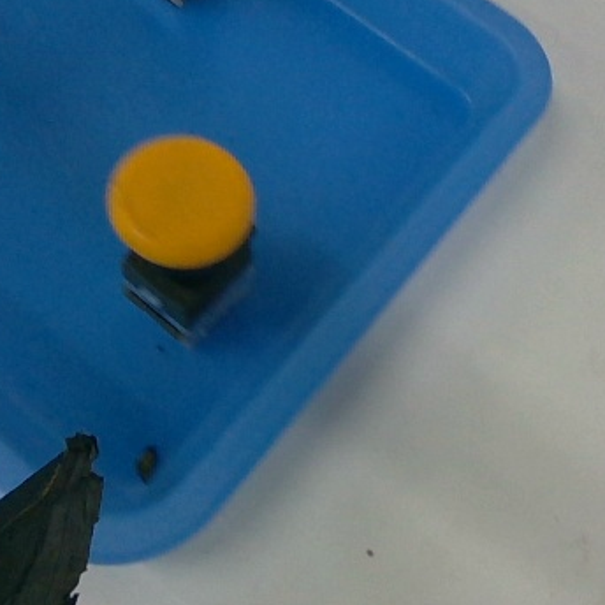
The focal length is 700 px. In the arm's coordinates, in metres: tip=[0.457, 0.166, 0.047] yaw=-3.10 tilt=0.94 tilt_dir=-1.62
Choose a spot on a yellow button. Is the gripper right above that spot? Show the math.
Yellow button: at (180, 192)
Going straight down, the gripper lands at: (297, 549)
Error right in the picture ≈ -0.042 m
Error up in the picture ≈ 0.084 m
Picture right, in the arm's axes = (cos(yaw), sin(yaw)) = (cos(-3.10), sin(-3.10)) = (-0.999, -0.042)
Picture up, in the arm's axes = (-sin(yaw), cos(yaw)) = (0.042, -0.999)
Move = error right * picture right + error up * picture up = -0.042 * (-0.999, -0.042) + 0.084 * (0.042, -0.999) = (0.045, -0.082) m
New position = tip + move = (0.457, 0.166) + (0.045, -0.082) = (0.502, 0.084) m
Distance to move = sqrt(0.045^2 + (-0.082)^2) = 0.094 m
Lined up (within 0.02 m)? 0.094 >= 0.02, so no
